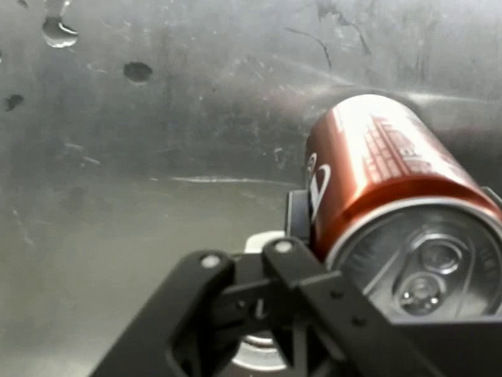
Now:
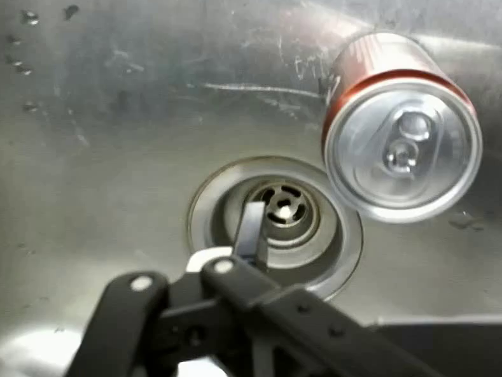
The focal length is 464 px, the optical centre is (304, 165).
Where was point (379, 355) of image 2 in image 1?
on the gripper
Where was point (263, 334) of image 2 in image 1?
on the gripper
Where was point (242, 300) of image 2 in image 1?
on the gripper
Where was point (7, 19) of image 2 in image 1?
out of view
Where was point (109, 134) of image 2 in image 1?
[61, 236]
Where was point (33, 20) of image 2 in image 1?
out of view
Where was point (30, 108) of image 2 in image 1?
out of view
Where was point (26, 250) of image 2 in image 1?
out of view
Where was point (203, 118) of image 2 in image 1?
[170, 214]
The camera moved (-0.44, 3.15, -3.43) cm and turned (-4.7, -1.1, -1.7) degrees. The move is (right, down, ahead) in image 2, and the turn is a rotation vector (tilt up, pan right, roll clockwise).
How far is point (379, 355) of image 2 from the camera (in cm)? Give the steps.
In image 1: it moves with the camera, so can't triangulate
Depth ≈ 7.7 cm
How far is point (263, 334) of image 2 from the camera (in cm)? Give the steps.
In image 1: it moves with the camera, so can't triangulate
Depth ≈ 9.2 cm
